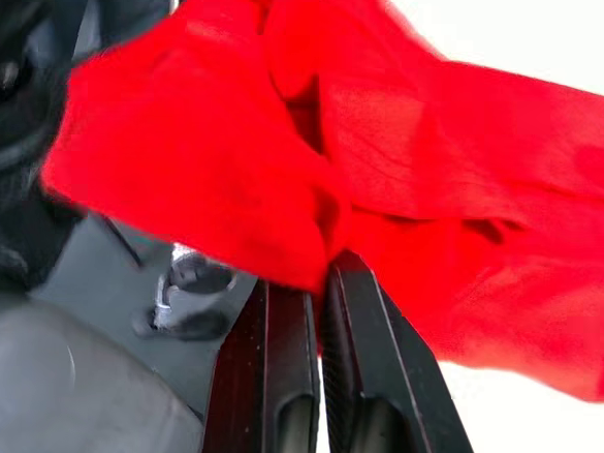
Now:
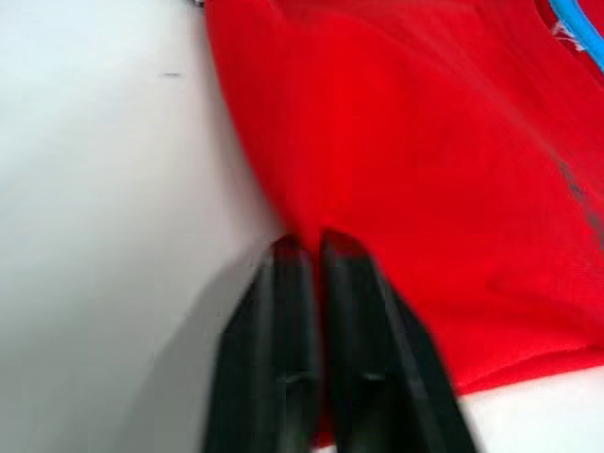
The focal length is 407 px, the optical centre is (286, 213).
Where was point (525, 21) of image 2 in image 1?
out of view
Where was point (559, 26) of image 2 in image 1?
out of view
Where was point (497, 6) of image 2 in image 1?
out of view
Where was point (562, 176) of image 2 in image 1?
out of view
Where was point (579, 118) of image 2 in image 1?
out of view
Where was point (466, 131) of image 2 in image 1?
out of view
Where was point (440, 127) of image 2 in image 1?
out of view
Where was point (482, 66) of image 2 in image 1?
out of view
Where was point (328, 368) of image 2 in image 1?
on the gripper
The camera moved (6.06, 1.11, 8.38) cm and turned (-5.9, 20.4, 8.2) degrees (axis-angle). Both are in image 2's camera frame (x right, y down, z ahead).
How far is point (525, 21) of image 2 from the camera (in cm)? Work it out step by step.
Match in image 1: out of view, so can't triangulate
Depth ≈ 18.6 cm
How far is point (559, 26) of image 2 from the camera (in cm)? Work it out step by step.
Match in image 1: out of view, so can't triangulate
Depth ≈ 18.7 cm
